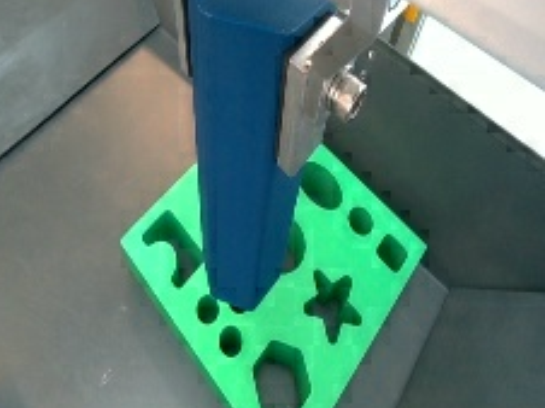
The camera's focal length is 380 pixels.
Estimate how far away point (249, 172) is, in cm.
14.6
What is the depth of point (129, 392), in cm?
37.4
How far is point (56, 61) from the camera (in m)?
0.520
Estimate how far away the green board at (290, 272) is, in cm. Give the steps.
True span ≈ 23.0 cm
Edges: (200, 363), (370, 192)
Span in the image = √((370 - 200)² + (363 - 192)²) = 241 px
Depth = focal length × true span / span in the image = 380 × 23.0 / 241 = 36.3 cm
